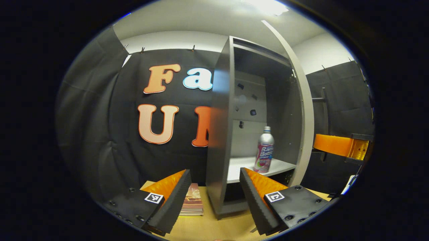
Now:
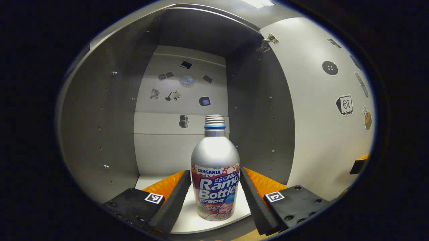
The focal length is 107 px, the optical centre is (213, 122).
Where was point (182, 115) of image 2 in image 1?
[240, 121]
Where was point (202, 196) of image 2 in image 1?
[260, 155]
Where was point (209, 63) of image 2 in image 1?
[254, 84]
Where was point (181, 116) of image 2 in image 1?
[240, 121]
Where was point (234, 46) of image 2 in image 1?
[271, 72]
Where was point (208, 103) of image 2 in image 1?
[255, 113]
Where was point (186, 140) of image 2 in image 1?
[242, 135]
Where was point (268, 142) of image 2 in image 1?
[287, 138]
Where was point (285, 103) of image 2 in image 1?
[297, 119]
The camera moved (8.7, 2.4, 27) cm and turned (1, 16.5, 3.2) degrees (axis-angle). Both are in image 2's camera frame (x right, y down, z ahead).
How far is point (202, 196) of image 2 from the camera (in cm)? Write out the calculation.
Same point in image 1: (260, 155)
Lens distortion: too large to triangulate
Estimated depth ≈ 10.8 cm
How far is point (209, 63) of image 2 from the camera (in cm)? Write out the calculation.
Same point in image 1: (254, 84)
Lens distortion: too large to triangulate
Estimated depth ≈ 43.2 cm
